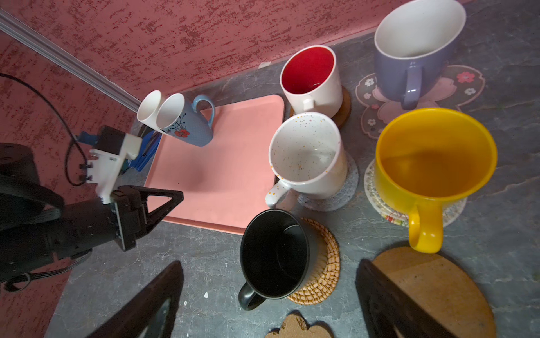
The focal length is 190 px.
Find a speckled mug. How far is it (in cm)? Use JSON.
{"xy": [306, 153], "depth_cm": 31.2}
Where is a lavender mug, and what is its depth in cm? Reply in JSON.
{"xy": [417, 33], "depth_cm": 25.6}
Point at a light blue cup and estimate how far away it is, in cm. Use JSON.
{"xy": [182, 122], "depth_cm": 37.5}
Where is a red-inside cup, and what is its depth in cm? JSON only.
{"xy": [308, 68], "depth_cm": 31.2}
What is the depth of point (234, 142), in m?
0.42
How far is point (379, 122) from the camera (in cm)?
29.3
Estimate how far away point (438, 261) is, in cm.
20.5
